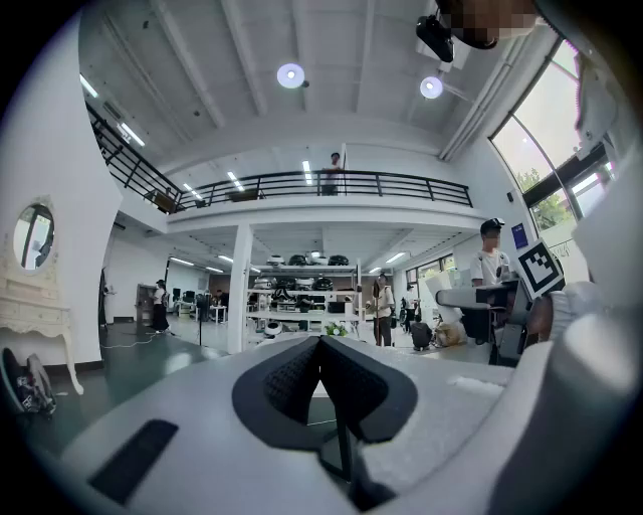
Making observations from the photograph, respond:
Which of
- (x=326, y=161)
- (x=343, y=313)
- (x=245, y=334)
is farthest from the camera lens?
(x=326, y=161)

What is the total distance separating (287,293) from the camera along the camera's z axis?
7.767ft

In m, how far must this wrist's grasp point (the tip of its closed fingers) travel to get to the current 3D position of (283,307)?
7.675

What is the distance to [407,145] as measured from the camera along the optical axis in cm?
327.5

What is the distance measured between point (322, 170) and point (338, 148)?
9.689 ft

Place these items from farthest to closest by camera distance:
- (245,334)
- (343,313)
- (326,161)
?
(326,161) > (343,313) > (245,334)

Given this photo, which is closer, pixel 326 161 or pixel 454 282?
pixel 454 282

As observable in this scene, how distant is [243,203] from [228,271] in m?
4.600

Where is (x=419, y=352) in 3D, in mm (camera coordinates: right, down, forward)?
(2252, 2156, 2778)

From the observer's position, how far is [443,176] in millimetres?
3241

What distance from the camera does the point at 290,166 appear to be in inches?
227.30

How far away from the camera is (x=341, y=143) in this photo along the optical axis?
3452 millimetres

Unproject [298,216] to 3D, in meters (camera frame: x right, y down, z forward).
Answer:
(-0.389, -0.740, 2.642)

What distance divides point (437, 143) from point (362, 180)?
2.971 metres

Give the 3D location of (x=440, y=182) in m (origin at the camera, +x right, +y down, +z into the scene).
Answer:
(2.972, -1.878, 2.964)

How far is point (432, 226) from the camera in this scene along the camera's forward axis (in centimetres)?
262.7

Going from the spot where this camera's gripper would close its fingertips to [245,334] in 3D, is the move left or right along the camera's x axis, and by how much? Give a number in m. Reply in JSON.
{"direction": "left", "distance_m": 1.342}

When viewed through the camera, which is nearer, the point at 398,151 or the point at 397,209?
the point at 397,209

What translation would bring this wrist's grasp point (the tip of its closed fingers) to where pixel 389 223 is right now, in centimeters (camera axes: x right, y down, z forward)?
(125.6, -68.7, 251.5)

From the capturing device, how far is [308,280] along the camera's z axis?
2581 mm

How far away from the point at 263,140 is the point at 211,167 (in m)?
3.601

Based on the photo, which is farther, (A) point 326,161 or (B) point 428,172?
(A) point 326,161

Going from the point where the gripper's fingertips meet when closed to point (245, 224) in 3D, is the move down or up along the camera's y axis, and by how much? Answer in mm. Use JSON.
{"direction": "up", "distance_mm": 687}

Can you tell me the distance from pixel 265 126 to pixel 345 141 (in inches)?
96.96

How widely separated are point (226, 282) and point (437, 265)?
8527 mm

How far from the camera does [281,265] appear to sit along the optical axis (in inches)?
102.07

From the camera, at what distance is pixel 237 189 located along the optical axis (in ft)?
11.092
